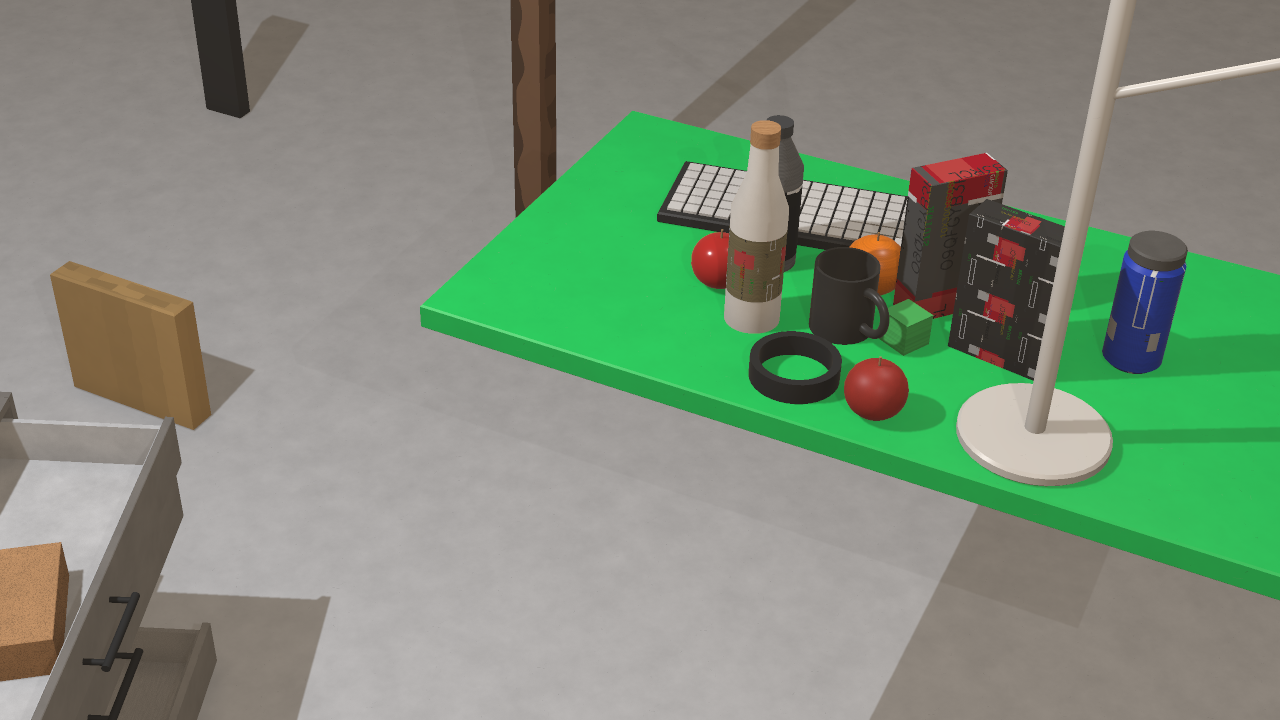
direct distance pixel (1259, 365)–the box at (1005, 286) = 0.3 m.
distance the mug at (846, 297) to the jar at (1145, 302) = 0.3 m.
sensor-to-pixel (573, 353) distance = 1.8 m.
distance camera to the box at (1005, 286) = 1.7 m.
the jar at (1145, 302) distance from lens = 1.7 m.
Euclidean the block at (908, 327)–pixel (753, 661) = 1.1 m.
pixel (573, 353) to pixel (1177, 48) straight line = 3.3 m.
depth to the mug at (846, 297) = 1.7 m.
